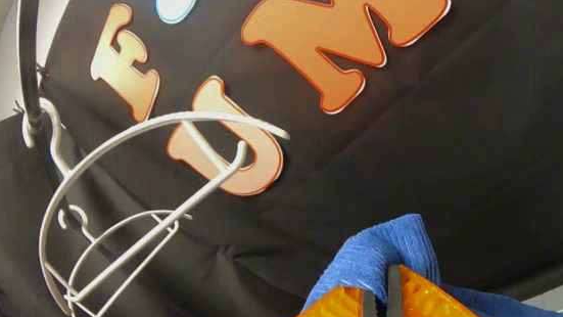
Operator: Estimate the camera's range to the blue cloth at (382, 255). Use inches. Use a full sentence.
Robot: The blue cloth at (382, 255) has a depth from the camera of 5.9 inches.
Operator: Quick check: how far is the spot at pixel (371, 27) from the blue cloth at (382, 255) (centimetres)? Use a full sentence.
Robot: In the real scene, the spot at pixel (371, 27) and the blue cloth at (382, 255) are separated by 60.6 centimetres, point to point.
